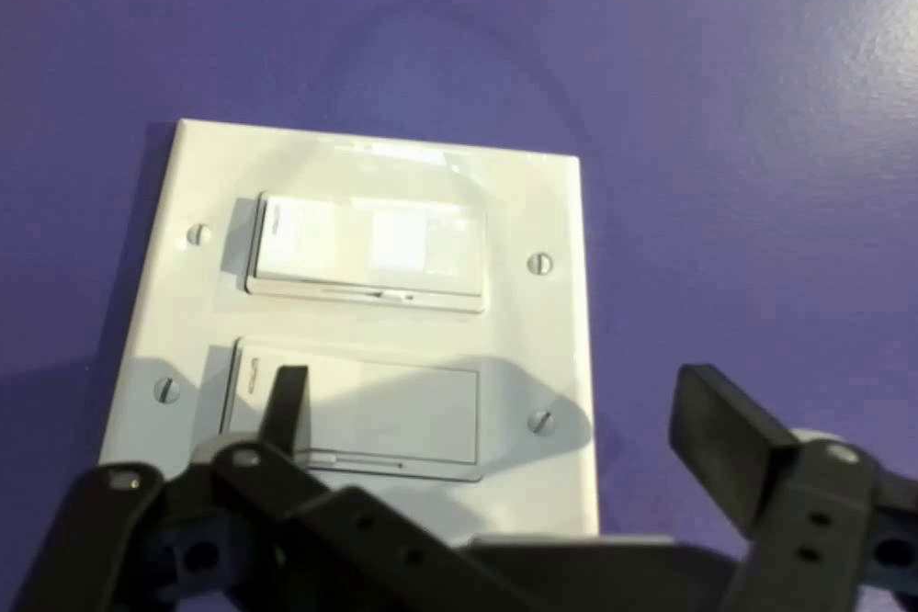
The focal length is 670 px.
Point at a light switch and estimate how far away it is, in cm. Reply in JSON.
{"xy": [353, 250], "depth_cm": 19.0}
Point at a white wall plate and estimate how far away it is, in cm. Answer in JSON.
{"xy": [504, 337], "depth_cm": 18.2}
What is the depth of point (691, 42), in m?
0.24
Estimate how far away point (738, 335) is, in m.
0.19
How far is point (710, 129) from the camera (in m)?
0.22
